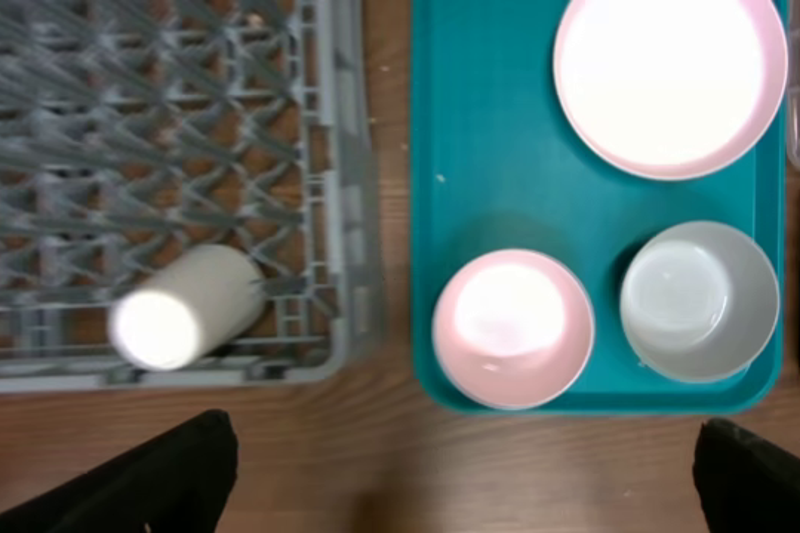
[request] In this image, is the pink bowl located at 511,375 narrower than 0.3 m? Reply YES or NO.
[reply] YES
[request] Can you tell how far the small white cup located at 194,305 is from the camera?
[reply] Its depth is about 0.302 m.
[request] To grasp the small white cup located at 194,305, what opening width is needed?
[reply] Something like 0.061 m.
